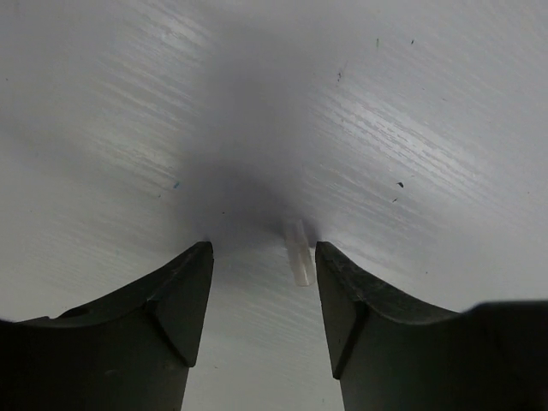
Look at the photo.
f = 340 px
The range from the camera to the spot at (x=304, y=62) is 0.12m.
In this image, the depth of the spot at (x=365, y=61) is roughly 0.12m.
From the look of it, the spot at (x=336, y=32) is 0.12m from the camera.
The z-distance from the camera to the spot at (x=189, y=114) is 0.12m.
Depth comparison of the spot at (x=481, y=185) and the spot at (x=344, y=17): the farther is the spot at (x=481, y=185).
Looking through the camera, the spot at (x=523, y=22) is about 0.12m away.
The distance separating the spot at (x=189, y=114) and the spot at (x=304, y=62) is roughly 0.05m.
